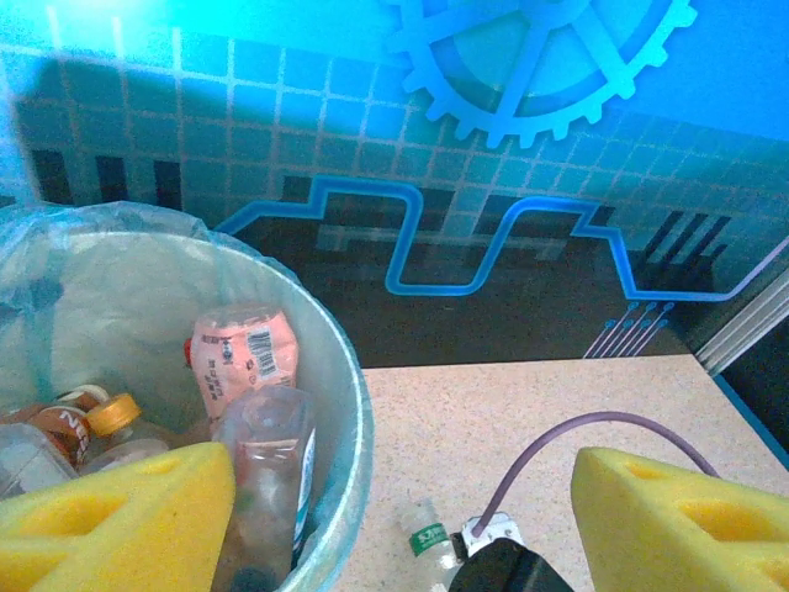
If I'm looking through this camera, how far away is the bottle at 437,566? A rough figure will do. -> ~50 cm
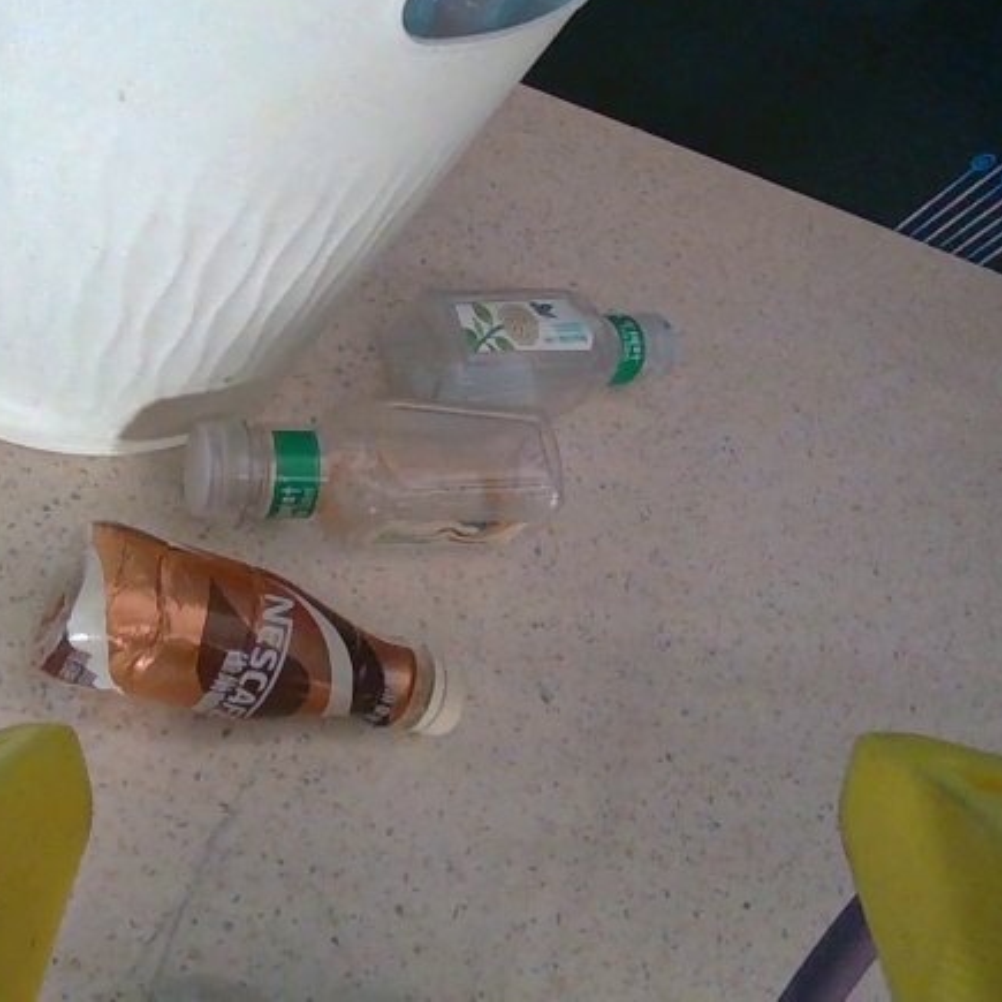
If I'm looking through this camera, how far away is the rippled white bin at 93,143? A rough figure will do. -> ~21 cm
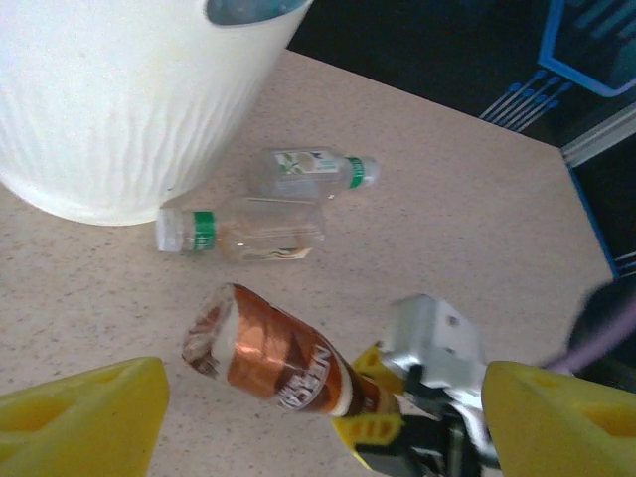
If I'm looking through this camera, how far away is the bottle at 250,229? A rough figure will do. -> ~37 cm
